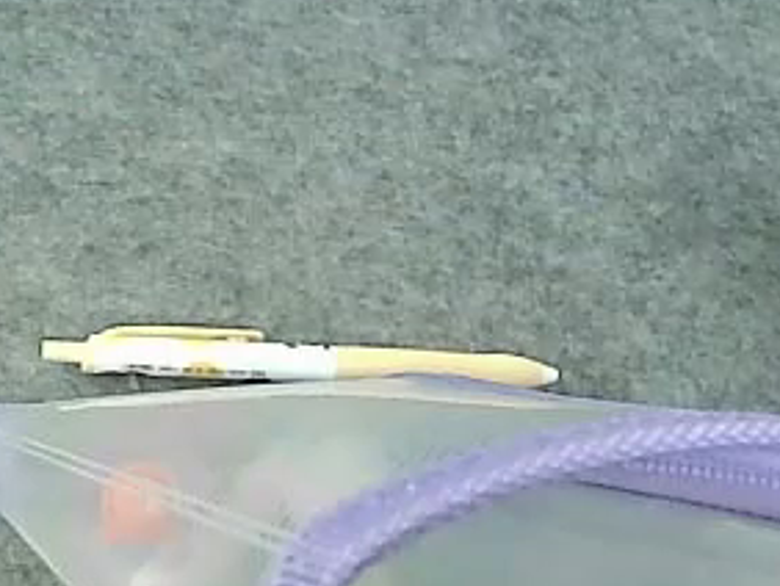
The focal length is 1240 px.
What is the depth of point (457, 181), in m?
0.392
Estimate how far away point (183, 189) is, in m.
0.364
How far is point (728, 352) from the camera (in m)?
0.390
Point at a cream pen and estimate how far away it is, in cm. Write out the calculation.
Pixel: (302, 360)
Endpoints: (42, 347), (551, 365)
Size in the image = √((551 − 42)² + (365 − 347)²) = 509 px
Actual size ≈ 14.4 cm
Distance = focal length × actual size / size in the image = 1240 × 14.4 / 509 = 35.1 cm
